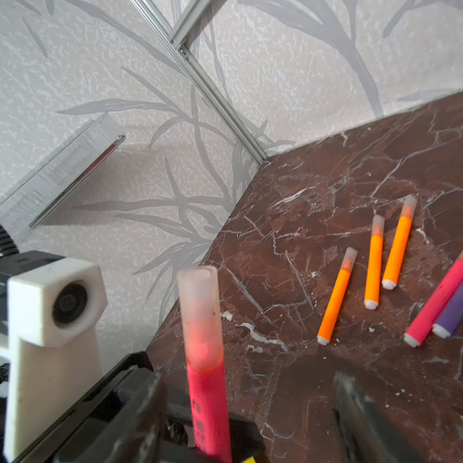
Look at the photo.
Prompt: Suppose the picture is mirrored top-to-bottom. Is the pink pen seen at (198, 296) then to the right or left of the purple pen seen at (458, 306)?
Response: left

Prompt: If you covered the half of the photo that doesn't show the purple pen seen at (458, 306), which half would stay visible, left or right?
Response: right

